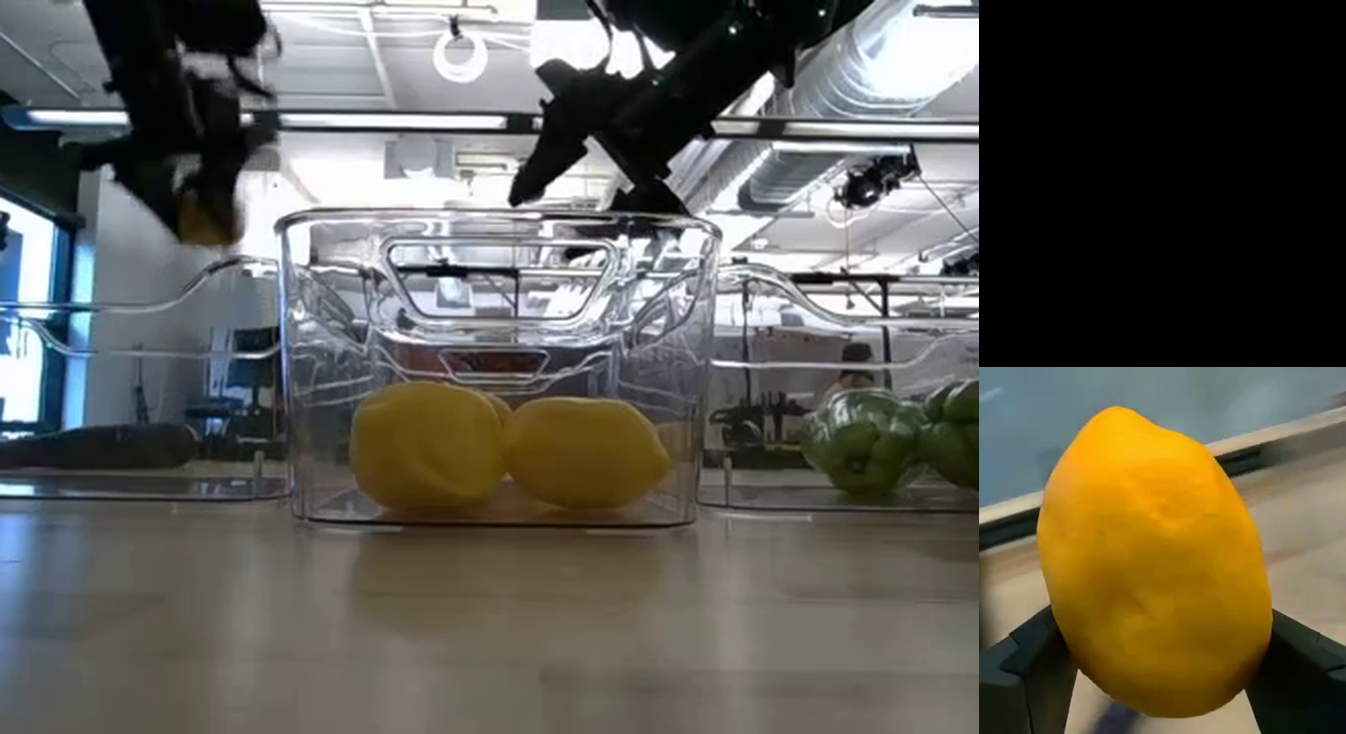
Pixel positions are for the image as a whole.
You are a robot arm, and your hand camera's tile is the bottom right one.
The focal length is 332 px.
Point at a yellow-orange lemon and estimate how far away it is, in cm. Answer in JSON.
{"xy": [1155, 561], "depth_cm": 6.8}
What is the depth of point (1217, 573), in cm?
6.9
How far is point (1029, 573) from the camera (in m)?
0.326
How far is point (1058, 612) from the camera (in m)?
0.078
